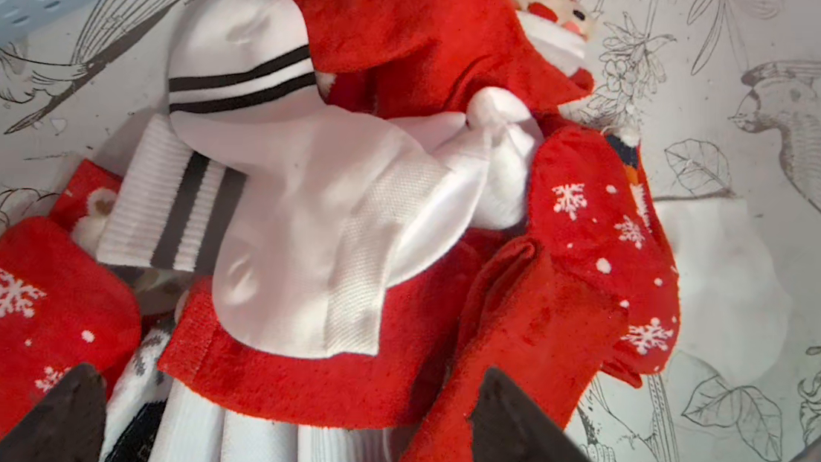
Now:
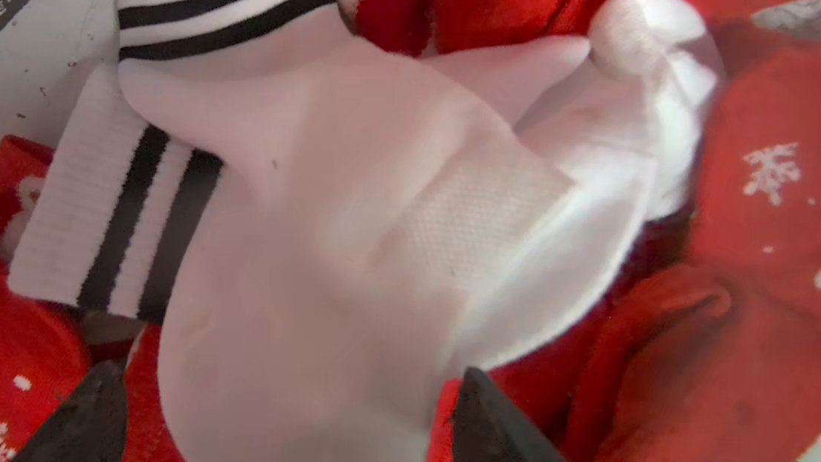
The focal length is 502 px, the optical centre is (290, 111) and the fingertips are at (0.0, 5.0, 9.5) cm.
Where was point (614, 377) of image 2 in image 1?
[481, 301]
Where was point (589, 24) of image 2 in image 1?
[466, 106]
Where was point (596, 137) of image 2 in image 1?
[462, 151]
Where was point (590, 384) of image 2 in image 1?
[469, 309]
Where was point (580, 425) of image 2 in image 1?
[463, 333]
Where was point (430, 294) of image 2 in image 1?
[383, 226]
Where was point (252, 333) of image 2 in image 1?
[285, 256]
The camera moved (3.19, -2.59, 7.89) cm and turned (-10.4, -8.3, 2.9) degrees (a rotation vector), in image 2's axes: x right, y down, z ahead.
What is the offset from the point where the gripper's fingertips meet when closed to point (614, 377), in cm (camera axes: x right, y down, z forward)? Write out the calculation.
In image 1: (481, 301)
Lens distortion: small
Corrected for the turn = (481, 301) rotated by (10.4, 8.3, -2.9) degrees = (565, 200)
Disparity in y = 200 - 377 = -177 px
Pixels from centre = 200 - 111 = 89 px
Depth = (focal length * move down - pixels from centre * move ahead) / disparity = (502 * (-2.59) - 89 * 7.89) / (-177) = (-1300.18 - 702.21) / (-177) = -2002.39 / (-177) = 11.3 cm
Right of the camera ~ 7.3 cm
Down from the camera ~ 5.6 cm
From the fingertips = (right, down, depth) - fingertips = (7.3, 5.6, 11.3) - (0.0, 5.0, 9.5) = (7.3, 0.6, 1.8) cm
Would closing now pinch that exact spot? no
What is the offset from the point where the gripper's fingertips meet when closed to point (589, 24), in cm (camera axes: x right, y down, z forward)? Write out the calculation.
In image 1: (466, 106)
Lens distortion: small
Corrected for the turn = (466, 106) rotated by (10.4, 8.3, -2.9) degrees = (555, -2)
Disparity in x = 555 - 589 = -34 px
Pixels from centre = 555 - 290 = 265 px
Depth = (focal length * move right - pixels from centre * move ahead) / disparity = (502 * 3.19 - 265 * 7.89) / (-34) = (1601.38 - 2090.85) / (-34) = -489.47 / (-34) = 14.4 cm
Right of the camera = (x - centre x) * depth / focal length = (589 - 290) * 14.4 / 502 = 8.6 cm
Down from the camera = (y - centre y) * depth / focal length = (24 - 111) * 14.4 / 502 = -2.5 cm
From the fingertips = (right, down, depth) - fingertips = (8.6, -2.5, 14.4) - (0.0, 5.0, 9.5) = (8.6, -7.5, 4.9) cm
Would closing now pinch that exact spot? no
